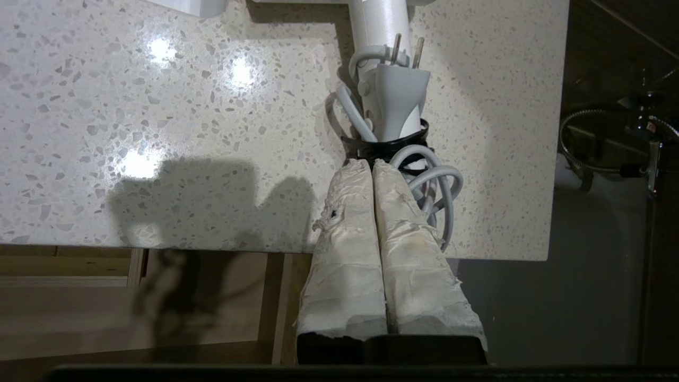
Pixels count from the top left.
Q1. I want to know how far the spot at x=244, y=344 is from the camera.
[A] 766mm
[B] 527mm
[C] 1113mm
[D] 363mm
A1. A

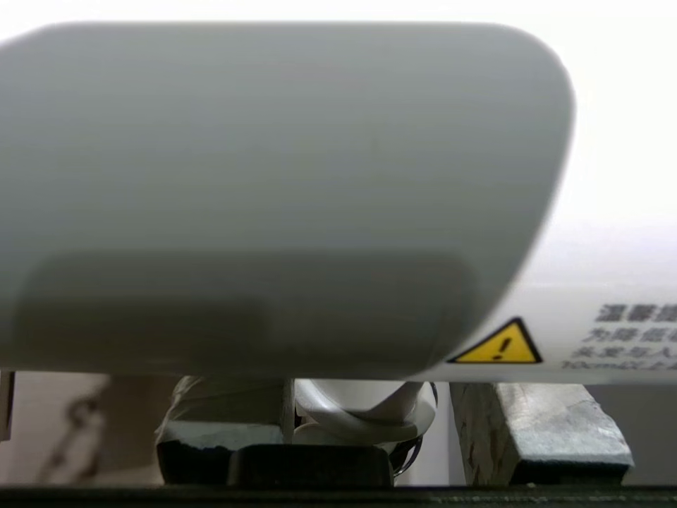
Q2. I want to know how far the spot at x=1, y=449 is from the camera.
[A] 1183mm
[B] 2384mm
[C] 587mm
A2. C

